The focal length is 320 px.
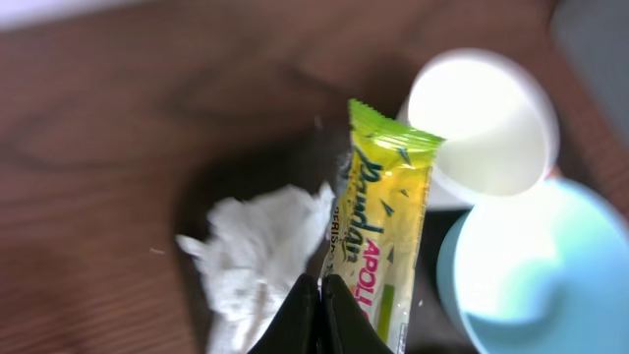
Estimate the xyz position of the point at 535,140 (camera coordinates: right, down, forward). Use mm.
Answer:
(111, -19, 160)

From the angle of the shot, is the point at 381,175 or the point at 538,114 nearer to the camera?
the point at 381,175

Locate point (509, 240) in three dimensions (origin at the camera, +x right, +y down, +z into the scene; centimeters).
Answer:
(13.7, 4.4, 22.4)

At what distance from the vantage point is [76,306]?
19.5 centimetres

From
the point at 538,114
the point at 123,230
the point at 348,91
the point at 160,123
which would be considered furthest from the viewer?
the point at 348,91

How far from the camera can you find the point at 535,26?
0.283 metres

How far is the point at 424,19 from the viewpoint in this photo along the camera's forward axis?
27.3 cm

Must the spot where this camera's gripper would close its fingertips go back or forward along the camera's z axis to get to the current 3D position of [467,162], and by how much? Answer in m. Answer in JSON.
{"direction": "forward", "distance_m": 0.064}

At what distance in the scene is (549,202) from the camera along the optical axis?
7.99 inches

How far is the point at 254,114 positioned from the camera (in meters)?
0.238

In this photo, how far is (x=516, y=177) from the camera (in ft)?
0.506

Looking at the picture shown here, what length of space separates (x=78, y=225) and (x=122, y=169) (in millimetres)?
45

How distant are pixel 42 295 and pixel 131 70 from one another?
0.162 metres

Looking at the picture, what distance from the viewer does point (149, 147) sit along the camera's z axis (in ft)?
0.734

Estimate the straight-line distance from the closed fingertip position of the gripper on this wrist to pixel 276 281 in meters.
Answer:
0.090

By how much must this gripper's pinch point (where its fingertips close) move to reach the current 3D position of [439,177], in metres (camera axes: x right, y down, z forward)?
(0.059, -0.034, 0.054)

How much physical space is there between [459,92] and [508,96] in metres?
0.025

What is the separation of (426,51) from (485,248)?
0.163 m

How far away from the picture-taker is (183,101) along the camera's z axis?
235 mm

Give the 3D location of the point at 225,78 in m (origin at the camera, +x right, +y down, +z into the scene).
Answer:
(-0.069, -0.076, 0.243)

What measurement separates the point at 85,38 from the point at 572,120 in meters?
0.392

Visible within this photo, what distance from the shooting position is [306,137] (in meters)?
0.236

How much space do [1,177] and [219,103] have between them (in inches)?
5.90

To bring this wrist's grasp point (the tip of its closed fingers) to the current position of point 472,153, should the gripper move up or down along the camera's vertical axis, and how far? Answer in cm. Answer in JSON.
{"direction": "up", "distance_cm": 4.6}

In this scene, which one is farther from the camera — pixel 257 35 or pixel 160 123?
pixel 257 35

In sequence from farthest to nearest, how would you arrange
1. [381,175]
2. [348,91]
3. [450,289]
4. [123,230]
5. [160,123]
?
1. [348,91]
2. [160,123]
3. [123,230]
4. [450,289]
5. [381,175]
